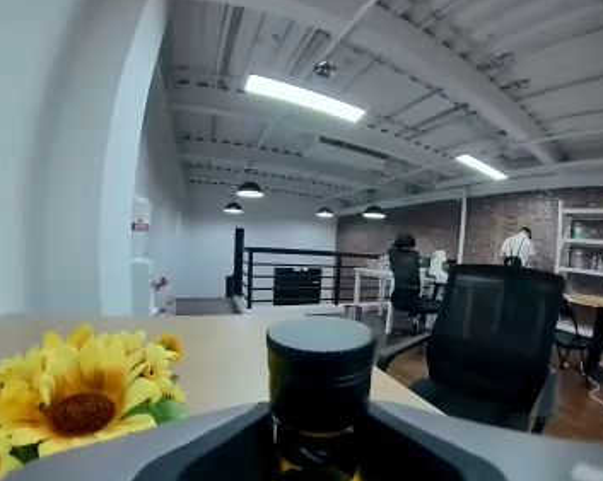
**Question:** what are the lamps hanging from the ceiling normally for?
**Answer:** They're used to light up the room.

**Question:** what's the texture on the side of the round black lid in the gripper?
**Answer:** It has fine vertical ridges around its side.

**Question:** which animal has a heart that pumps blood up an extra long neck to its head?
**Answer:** The giraffe has a strong heart that pumps blood up its very long neck.

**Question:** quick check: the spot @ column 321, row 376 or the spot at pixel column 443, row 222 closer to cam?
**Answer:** spot @ column 321, row 376

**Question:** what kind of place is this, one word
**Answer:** Office

